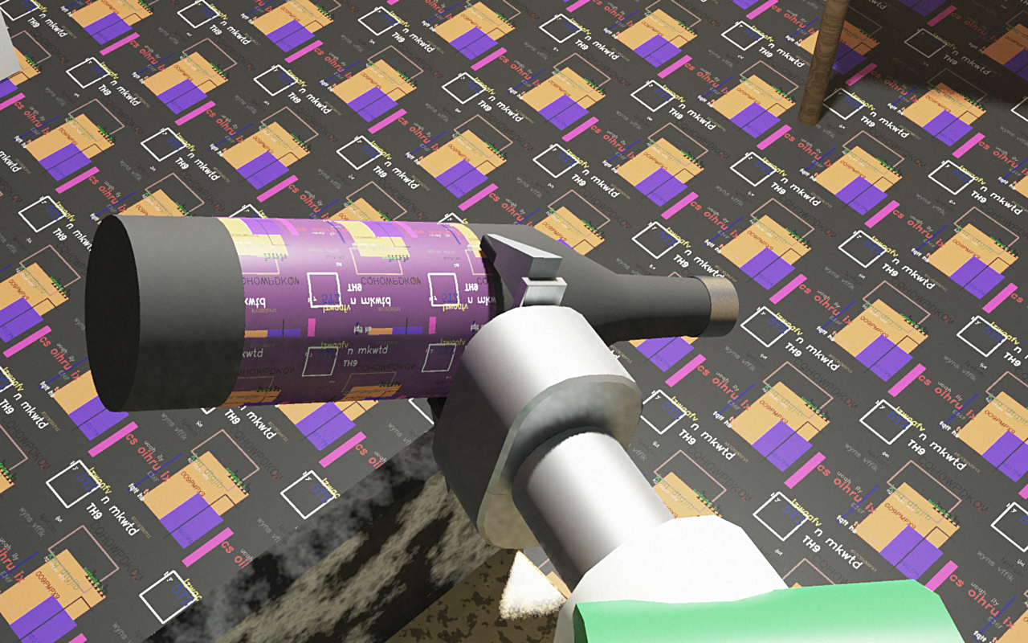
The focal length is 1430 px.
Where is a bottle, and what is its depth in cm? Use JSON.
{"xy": [332, 308], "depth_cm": 55.6}
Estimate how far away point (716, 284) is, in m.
0.69
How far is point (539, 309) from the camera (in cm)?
56.1
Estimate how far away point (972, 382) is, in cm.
164.2
